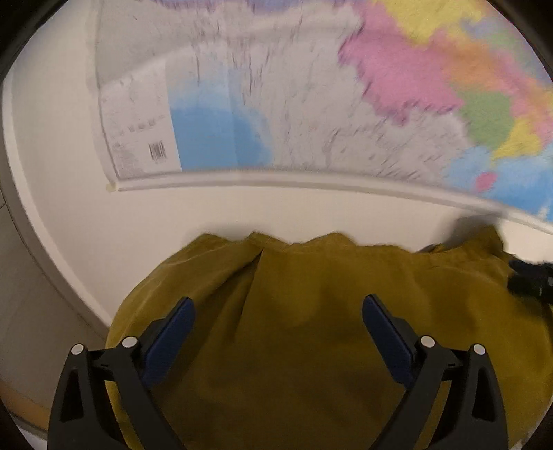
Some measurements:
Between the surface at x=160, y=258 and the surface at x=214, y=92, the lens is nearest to the surface at x=214, y=92.
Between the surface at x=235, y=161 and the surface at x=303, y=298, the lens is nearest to the surface at x=303, y=298.
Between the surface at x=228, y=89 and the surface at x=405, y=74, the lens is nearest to the surface at x=405, y=74.
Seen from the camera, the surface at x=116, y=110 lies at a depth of 17.7 centimetres.
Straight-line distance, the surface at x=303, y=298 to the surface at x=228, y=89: 18.8 centimetres.
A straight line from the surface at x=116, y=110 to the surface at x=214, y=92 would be 14.6 centimetres long.
